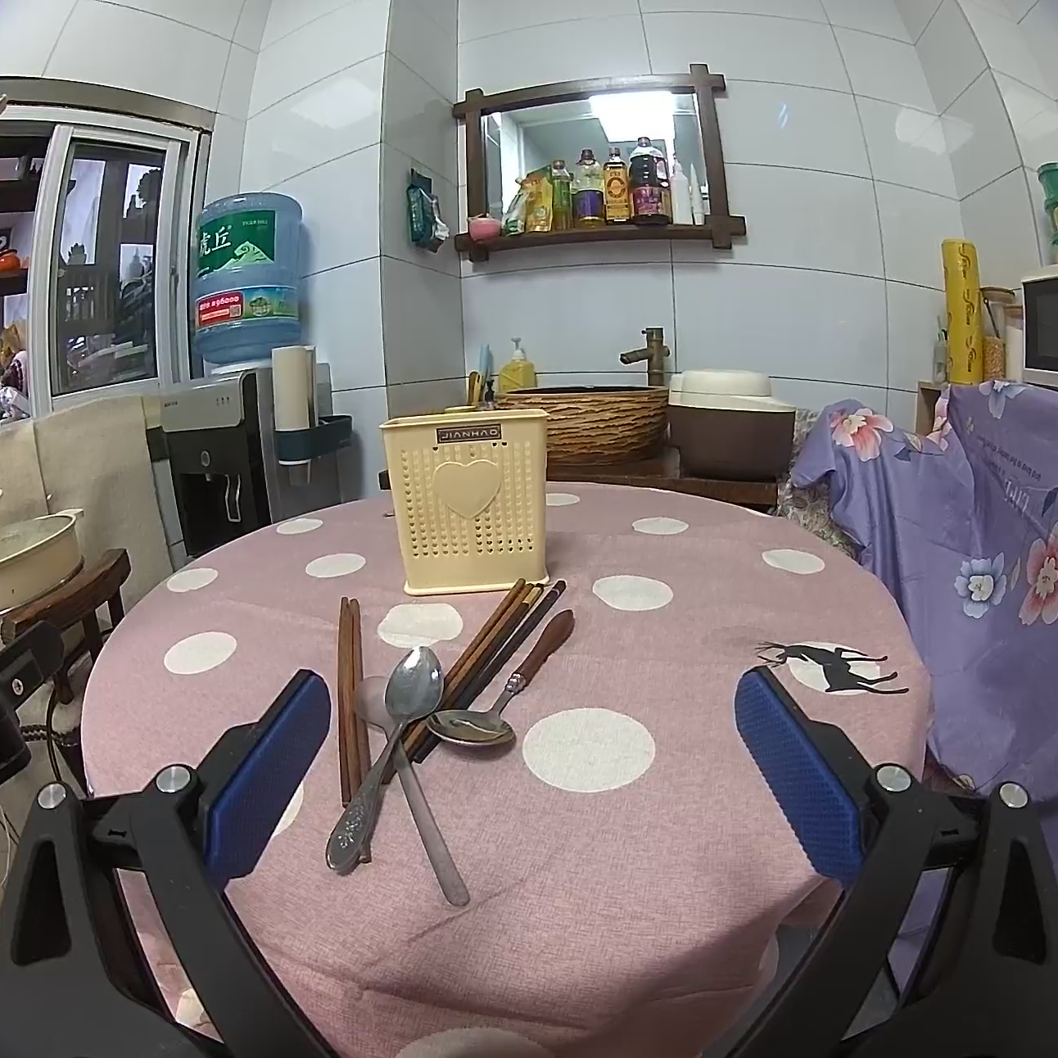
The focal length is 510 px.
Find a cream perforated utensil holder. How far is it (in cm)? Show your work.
Pixel: (468, 490)
Edges: (463, 412), (476, 590)
Size in pixels = √((476 − 463)² + (590 − 412)²) = 178 px
Actual size ≈ 15.8 cm
Distance from the camera = focal length × actual size / size in pixels = 510 × 15.8 / 178 = 45.3 cm
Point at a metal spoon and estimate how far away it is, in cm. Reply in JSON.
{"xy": [413, 693], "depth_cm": 27.7}
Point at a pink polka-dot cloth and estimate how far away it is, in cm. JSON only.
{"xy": [632, 862], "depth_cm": 17.7}
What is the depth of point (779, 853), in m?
0.166
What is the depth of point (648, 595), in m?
0.426
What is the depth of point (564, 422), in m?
0.917
